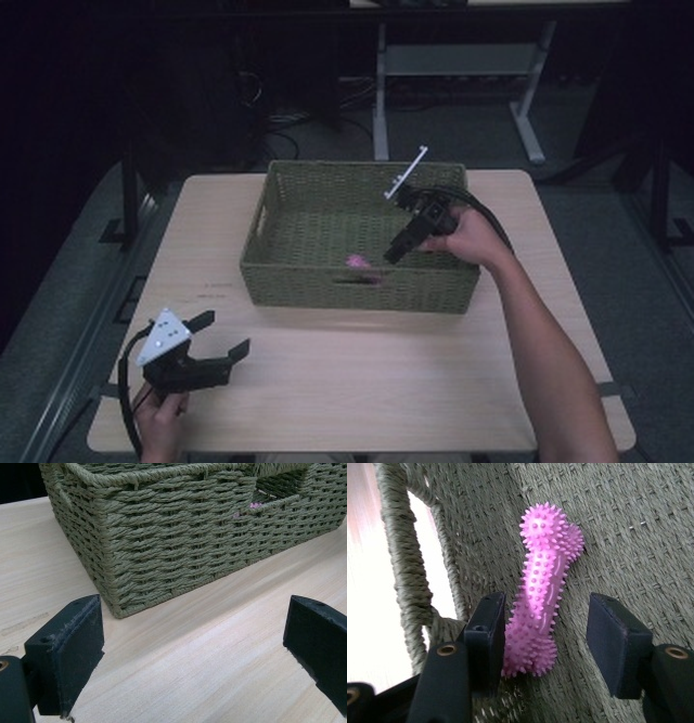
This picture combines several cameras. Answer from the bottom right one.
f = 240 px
Q1. So how far away from us is the pink spiky chew toy at <541, 590> in this picture? Use a full sentence.
A1. By my estimate, the pink spiky chew toy at <541, 590> is 0.151 metres from the camera.

Q2. What distance separates pixel <650, 581> from the camera? Use a full sentence.
A2. Seen from the camera, pixel <650, 581> lies at a depth of 0.178 metres.

Q3. I need the actual distance from the basket at <673, 544> to pixel <432, 499>, not the on-screen one. Use a full sentence.
A3. distance from the basket at <673, 544> to pixel <432, 499> is roughly 0.177 metres

Q4. In this picture, how far from the camera is the basket at <673, 544>? Use a full sentence.
A4. In camera coordinates, the basket at <673, 544> has a depth of 0.177 metres.

Q5. Depth estimate for pixel <655, 700>, please. Use a full sentence.
A5. By my estimate, pixel <655, 700> is 0.061 metres from the camera.

Q6. In three-dimensional space, how far apart are pixel <655, 700> and the pink spiky chew toy at <541, 590>? Use a full sentence.
A6. The straight-line distance between pixel <655, 700> and the pink spiky chew toy at <541, 590> is 0.098 metres.

Q7. What's the range from the camera to pixel <376, 493>? Use a full sentence.
A7. Seen from the camera, pixel <376, 493> lies at a depth of 0.277 metres.

Q8. Figure out whether pixel <455, 656> or pixel <432, 499> is nearer the camera. Tell me briefly.
A8. Depth-wise, of pixel <432, 499> and pixel <455, 656>, the nearer is pixel <455, 656>.

